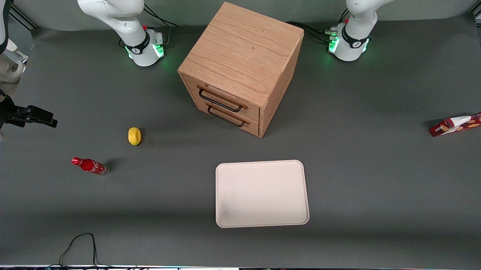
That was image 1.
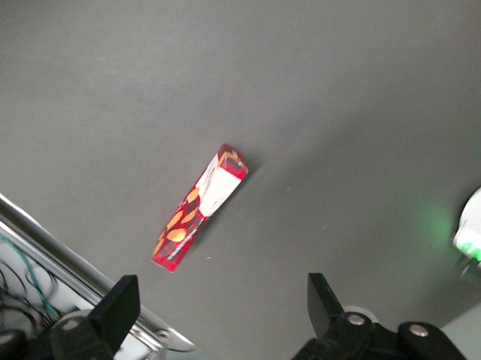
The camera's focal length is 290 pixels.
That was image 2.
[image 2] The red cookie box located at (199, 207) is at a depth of 45 centimeters.
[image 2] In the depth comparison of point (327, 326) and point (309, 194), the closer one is point (327, 326).
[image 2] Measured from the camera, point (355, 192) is 58 centimeters away.
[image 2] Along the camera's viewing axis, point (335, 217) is 59 centimeters out.
